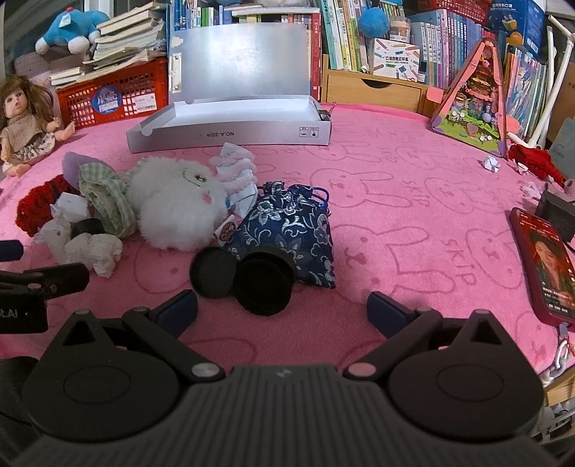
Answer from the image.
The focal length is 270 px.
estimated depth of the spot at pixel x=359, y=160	329 mm.
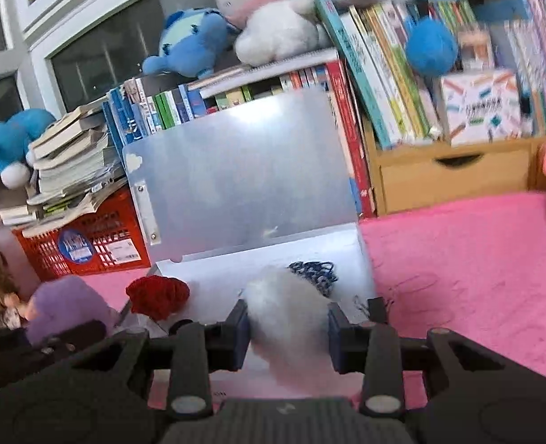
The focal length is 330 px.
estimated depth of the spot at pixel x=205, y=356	76 mm.
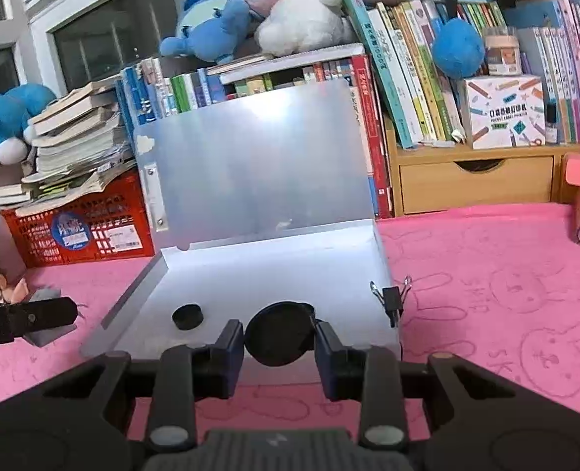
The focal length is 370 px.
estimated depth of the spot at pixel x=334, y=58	450 mm.
